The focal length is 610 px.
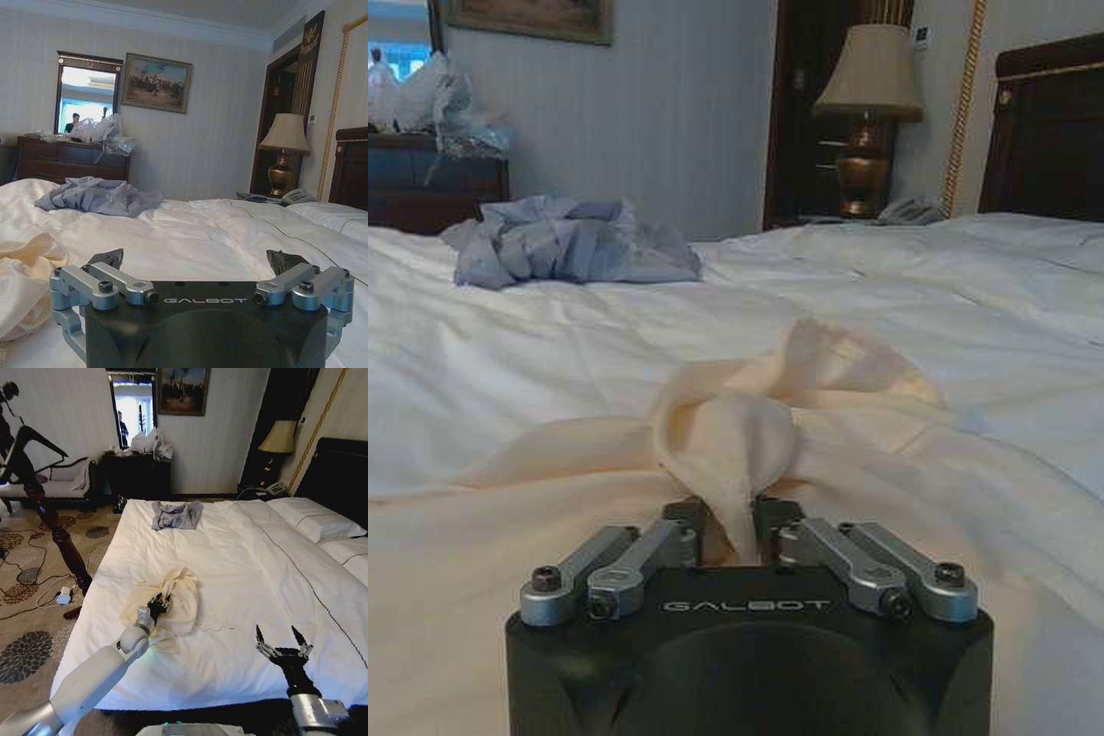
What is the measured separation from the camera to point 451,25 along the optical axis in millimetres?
2828

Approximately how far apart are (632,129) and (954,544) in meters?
3.476

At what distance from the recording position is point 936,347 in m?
0.681

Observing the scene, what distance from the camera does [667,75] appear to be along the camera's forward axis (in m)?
3.335

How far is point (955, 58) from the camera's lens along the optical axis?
7.704ft

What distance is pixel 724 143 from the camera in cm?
358.9

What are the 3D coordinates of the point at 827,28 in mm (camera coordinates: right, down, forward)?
(495, -1856, 3344)

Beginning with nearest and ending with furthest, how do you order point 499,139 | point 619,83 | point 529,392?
point 529,392
point 499,139
point 619,83

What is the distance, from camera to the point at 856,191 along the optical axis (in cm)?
254.6

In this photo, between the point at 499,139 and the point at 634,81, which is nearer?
the point at 499,139

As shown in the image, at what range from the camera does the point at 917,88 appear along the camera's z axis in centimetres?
240.5

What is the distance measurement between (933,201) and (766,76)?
63.08 inches

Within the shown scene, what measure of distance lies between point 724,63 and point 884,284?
9.697 feet

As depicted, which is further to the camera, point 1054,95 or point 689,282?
point 1054,95

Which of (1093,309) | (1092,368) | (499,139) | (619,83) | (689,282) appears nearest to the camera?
(1092,368)

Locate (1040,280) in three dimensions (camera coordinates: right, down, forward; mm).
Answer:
(441, -128, 906)

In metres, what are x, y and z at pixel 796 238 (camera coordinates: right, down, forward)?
(0.153, -0.331, 1.563)

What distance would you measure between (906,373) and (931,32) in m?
2.519

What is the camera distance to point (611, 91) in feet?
10.617

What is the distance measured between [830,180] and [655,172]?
99.9 cm

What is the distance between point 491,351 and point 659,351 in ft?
0.525

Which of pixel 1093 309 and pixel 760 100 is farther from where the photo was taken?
pixel 760 100

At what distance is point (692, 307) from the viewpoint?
771 mm
